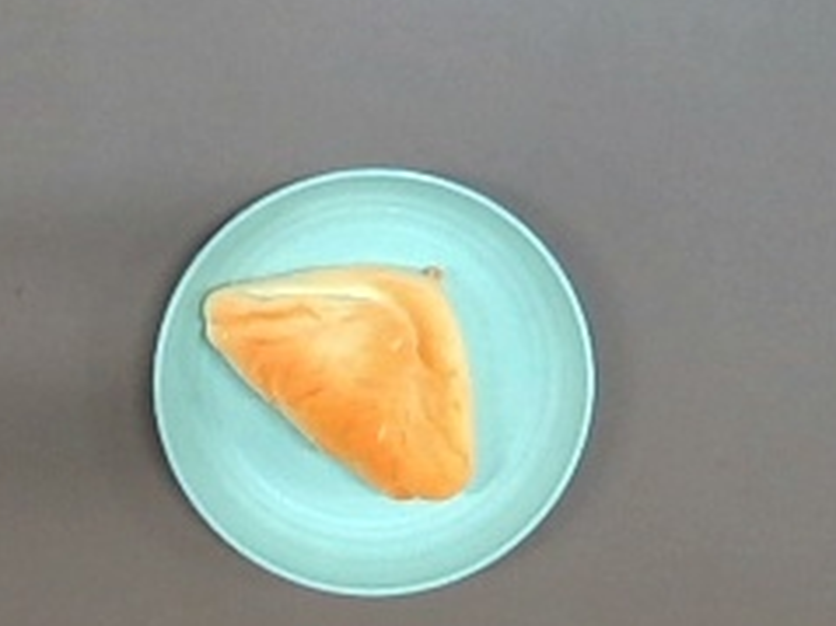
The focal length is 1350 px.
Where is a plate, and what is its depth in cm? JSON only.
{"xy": [299, 512], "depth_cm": 63.4}
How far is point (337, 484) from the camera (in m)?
0.633
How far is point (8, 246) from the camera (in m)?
0.629
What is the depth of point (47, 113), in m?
0.621
